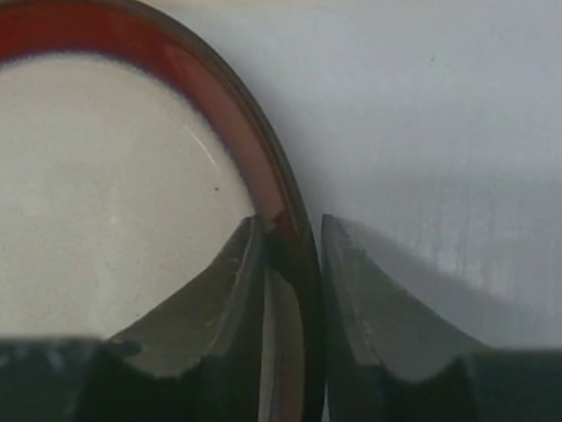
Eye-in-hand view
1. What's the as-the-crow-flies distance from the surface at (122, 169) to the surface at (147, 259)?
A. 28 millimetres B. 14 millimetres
A
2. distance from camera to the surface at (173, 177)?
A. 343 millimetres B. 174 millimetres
B
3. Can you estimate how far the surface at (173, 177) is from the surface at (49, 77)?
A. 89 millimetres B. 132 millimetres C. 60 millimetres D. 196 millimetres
C
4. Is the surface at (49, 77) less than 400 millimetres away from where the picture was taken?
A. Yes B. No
A
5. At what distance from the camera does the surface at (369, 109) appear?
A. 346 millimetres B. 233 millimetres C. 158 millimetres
C
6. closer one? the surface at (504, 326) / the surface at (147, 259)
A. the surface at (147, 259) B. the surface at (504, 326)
B
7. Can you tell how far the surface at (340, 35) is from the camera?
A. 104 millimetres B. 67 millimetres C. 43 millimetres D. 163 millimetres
D
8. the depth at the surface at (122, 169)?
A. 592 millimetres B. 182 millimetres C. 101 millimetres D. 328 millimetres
B
